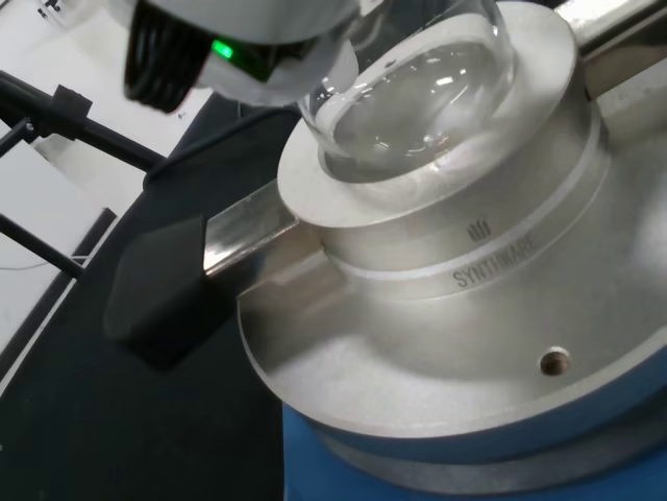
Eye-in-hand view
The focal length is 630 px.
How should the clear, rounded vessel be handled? It should be gripped gently and lifted straight up, since it appears to be fragile glass.
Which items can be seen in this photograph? The view includes a clear rounded vessel, a silvery metal holder with side handles, a blue base, a dark surface, black rods and part of a white device with a green light.
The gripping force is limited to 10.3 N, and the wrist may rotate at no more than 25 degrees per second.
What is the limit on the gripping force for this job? 10.3 N
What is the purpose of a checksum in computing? A checksum helps to detect whether data has been altered or corrupted during storage or transmission.
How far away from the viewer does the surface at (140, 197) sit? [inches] 20.6 in
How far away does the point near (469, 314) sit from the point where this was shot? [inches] 5.5 in
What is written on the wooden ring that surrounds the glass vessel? The ring is metal rather than wooden, and it is marked "SYNTHWARE".
